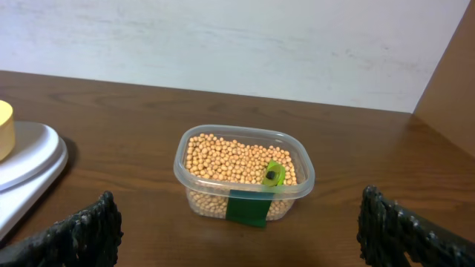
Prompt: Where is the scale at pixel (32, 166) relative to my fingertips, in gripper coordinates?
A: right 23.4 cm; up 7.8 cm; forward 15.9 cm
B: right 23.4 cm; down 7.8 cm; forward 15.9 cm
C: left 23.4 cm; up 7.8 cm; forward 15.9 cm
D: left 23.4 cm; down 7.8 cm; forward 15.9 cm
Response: D

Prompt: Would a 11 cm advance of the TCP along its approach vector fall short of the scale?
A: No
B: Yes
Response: B

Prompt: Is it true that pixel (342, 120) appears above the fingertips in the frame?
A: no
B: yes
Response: B

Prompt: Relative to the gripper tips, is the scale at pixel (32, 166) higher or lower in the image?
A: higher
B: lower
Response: A

